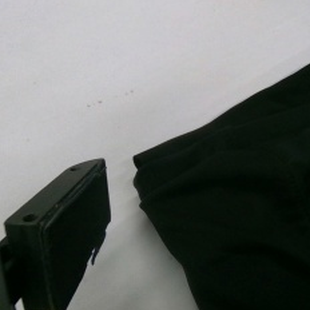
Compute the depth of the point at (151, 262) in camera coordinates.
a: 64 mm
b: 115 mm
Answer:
b
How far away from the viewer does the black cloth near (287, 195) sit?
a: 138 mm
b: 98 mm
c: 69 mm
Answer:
b
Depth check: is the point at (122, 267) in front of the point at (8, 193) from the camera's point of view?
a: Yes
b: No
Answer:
a
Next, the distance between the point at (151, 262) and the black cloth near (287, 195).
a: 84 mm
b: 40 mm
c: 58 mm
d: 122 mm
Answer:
c
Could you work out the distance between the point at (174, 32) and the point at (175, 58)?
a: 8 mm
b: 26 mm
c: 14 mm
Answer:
b
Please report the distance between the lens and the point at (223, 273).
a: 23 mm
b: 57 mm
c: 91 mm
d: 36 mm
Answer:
c
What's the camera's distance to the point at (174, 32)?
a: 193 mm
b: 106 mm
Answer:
a
